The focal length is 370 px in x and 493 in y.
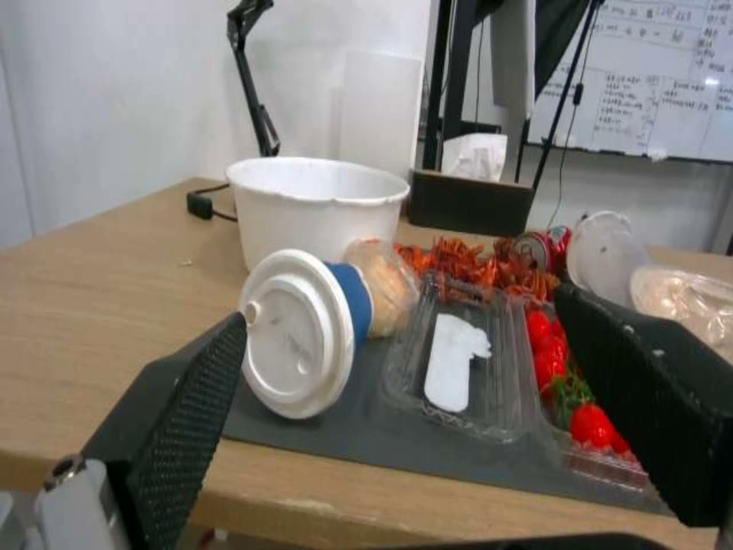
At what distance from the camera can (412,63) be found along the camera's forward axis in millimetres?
678

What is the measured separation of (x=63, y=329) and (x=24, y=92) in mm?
775

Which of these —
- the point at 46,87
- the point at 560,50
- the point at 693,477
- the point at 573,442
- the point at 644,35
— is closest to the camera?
the point at 693,477

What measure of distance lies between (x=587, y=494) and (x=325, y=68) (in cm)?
70.2

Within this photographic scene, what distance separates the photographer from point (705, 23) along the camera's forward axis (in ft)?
7.20

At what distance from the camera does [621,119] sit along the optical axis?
2347 millimetres

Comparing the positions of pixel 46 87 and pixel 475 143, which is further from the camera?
pixel 46 87

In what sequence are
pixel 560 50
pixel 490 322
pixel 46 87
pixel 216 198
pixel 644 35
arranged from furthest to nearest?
1. pixel 644 35
2. pixel 560 50
3. pixel 46 87
4. pixel 216 198
5. pixel 490 322

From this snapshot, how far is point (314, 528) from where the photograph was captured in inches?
8.09

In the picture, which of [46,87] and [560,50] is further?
[560,50]

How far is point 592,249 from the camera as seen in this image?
46.6 centimetres

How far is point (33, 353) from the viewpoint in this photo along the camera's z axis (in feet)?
0.93

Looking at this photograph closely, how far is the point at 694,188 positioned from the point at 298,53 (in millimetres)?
3205

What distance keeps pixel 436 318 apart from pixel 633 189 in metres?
3.08

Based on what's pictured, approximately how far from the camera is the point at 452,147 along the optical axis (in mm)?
729

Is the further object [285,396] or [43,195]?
[43,195]

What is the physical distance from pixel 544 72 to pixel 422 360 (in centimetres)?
117.4

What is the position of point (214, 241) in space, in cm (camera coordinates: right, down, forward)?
(-21.6, -4.3, 52.2)

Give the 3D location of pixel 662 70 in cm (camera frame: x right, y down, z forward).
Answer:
(181.3, -98.2, 226.4)

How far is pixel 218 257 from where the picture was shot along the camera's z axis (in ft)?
1.57

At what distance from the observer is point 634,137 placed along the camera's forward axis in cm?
237.5

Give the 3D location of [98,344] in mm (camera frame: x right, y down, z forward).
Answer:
(-221, 38, 301)

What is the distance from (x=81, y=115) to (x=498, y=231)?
906mm
